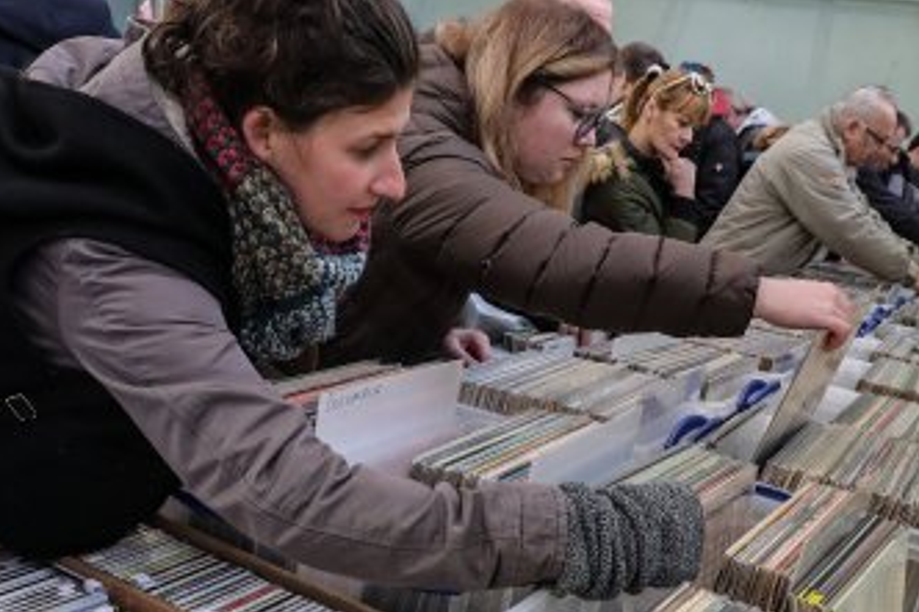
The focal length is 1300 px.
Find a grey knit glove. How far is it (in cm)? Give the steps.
Location: (629, 538)
Edge pixels: (566, 552), (701, 522)
Apparent size = √((701 - 566)² + (552 - 522)²) = 138 px
True size ≈ 11.1 cm
Distance = focal length · true size / apparent size = 1300 · 11.1 / 138 = 104.6 cm
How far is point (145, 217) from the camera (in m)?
1.068
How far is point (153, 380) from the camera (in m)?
1.046
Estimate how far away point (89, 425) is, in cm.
116.7
